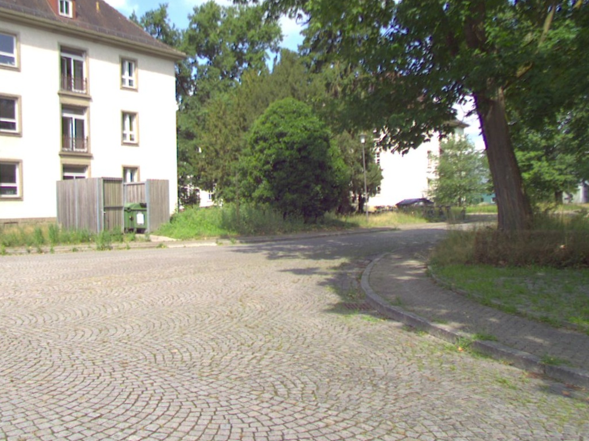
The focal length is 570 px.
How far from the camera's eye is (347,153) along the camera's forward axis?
127 ft

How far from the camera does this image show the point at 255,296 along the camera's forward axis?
31.8 feet

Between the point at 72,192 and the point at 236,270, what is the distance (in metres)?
14.0

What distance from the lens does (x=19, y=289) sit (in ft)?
34.3

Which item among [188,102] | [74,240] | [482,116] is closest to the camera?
[482,116]

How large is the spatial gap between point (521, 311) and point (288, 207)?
22432 mm

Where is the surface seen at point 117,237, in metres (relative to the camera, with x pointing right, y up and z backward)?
(-7.32, -0.71, -23.00)

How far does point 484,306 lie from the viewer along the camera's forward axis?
27.6 feet

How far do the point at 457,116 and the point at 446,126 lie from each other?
551mm

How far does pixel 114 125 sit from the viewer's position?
3525 centimetres

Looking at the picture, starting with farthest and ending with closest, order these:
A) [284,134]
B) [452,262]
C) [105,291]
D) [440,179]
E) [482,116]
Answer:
[440,179] > [284,134] > [482,116] > [452,262] > [105,291]

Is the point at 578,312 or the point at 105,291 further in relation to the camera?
the point at 105,291

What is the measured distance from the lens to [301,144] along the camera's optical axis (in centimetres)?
2943

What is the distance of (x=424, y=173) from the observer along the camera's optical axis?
7455 cm

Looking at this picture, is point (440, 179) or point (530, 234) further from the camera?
point (440, 179)

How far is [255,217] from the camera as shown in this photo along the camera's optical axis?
2776 centimetres

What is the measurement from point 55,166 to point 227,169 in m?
12.3

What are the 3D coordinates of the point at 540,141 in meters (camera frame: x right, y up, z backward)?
(6.79, 2.15, -17.04)

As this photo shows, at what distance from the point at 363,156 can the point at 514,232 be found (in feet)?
65.6

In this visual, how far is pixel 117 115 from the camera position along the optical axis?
3546 centimetres

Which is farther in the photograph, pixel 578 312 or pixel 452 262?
pixel 452 262

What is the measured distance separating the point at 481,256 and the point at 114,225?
15845 millimetres

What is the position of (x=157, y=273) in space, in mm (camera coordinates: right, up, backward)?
(-3173, -1198, -12951)
